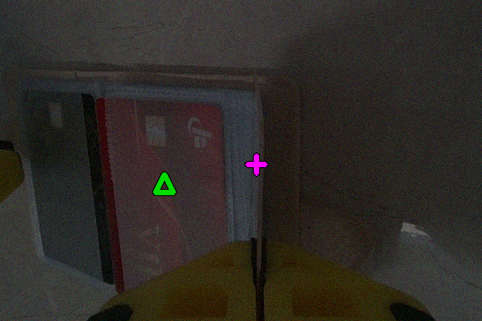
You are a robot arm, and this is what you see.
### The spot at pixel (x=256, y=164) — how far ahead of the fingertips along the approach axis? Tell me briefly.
38 mm ahead.

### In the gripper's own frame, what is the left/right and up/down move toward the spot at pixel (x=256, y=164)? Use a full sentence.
The offset is 1 mm to the left and 3 mm up.

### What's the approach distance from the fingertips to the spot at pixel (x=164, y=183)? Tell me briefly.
Something like 49 mm.

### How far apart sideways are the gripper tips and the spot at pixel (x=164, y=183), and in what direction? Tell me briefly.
It comes to 34 mm to the left.

